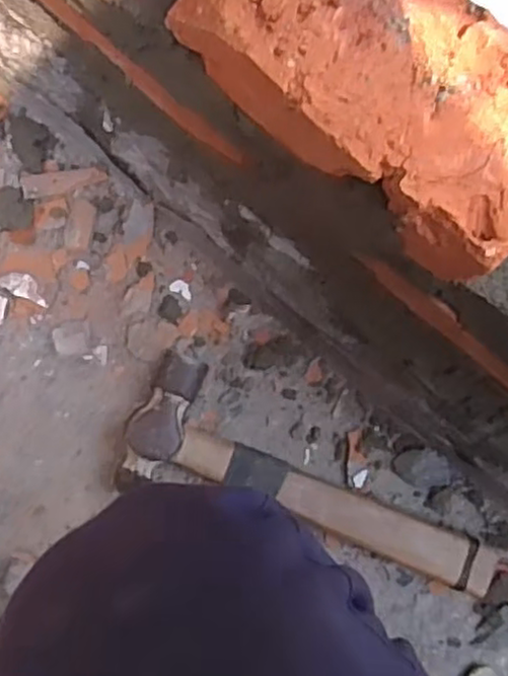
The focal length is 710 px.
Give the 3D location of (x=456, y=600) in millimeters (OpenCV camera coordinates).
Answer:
(162, 211, 592)

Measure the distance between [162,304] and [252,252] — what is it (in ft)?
0.33

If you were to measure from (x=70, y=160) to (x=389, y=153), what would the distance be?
295 millimetres

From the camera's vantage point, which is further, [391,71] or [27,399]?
[27,399]

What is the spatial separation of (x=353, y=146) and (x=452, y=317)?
12.9 cm

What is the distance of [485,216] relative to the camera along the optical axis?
33.6cm

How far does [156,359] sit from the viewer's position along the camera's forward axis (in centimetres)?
53.4

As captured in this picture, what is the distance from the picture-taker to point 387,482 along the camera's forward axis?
582mm

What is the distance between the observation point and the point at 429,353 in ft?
1.51

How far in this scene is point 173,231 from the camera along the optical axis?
54.5 cm

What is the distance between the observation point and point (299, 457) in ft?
1.85

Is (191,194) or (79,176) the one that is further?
(79,176)

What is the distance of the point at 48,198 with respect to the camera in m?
0.52

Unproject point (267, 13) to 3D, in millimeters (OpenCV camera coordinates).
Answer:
(6, -145, 311)

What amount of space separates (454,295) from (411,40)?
0.13 m

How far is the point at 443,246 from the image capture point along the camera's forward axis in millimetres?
341

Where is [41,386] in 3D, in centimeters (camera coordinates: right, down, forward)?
(-16.1, 3.7, 52.6)

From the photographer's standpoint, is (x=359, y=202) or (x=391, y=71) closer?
(x=391, y=71)

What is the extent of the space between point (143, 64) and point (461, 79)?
16.5 centimetres

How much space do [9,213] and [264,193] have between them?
0.20 m

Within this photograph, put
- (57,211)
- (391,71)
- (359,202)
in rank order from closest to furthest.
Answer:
1. (391,71)
2. (359,202)
3. (57,211)

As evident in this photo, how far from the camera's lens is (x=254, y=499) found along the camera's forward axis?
254 mm

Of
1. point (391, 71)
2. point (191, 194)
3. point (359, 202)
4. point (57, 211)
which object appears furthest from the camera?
point (57, 211)
